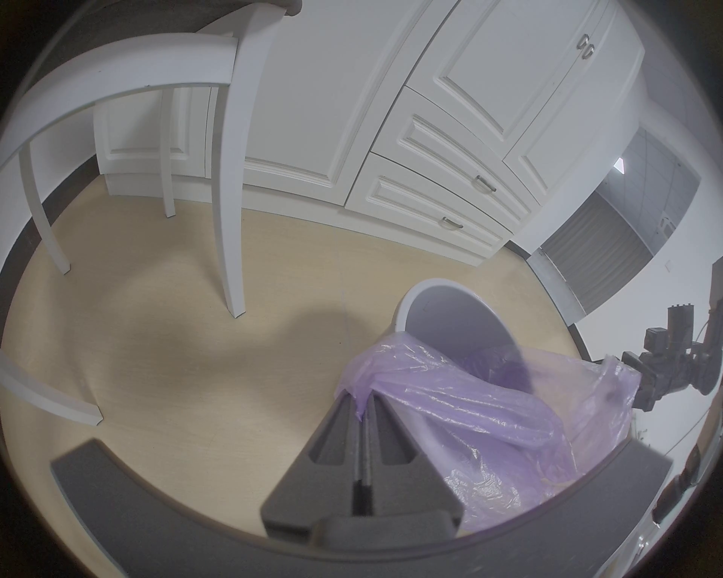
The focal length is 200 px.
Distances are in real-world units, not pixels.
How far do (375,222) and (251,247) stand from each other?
39.6 cm

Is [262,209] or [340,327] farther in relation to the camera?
[262,209]

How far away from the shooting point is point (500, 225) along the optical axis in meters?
0.706

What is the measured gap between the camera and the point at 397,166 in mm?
472

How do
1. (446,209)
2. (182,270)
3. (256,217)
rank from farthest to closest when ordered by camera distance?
(446,209) > (256,217) > (182,270)

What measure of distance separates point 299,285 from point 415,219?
0.451 meters

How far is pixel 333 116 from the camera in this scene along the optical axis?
347 mm

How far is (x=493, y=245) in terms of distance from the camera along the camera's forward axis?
0.807 m

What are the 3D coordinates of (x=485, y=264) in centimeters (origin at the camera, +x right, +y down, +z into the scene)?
(75.9, -15.7, 106.4)

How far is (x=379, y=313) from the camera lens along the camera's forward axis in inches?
19.10

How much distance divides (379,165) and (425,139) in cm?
14.2

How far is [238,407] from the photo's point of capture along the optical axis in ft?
0.800

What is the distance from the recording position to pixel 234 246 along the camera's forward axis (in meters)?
0.214

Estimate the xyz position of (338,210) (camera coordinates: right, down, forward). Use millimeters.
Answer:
(-68, -246, 579)

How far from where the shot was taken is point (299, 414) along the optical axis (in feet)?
0.917

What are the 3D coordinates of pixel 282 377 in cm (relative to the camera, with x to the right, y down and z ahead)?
(-13.4, 15.1, 30.4)

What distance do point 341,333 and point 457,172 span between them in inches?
22.28

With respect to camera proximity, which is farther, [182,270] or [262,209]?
[262,209]

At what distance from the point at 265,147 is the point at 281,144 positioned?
0.041 metres

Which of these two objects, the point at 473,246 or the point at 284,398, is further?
the point at 473,246

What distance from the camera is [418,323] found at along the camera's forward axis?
0.285 metres

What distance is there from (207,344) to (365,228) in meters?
0.562

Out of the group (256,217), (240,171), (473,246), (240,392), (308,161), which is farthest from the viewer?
(473,246)
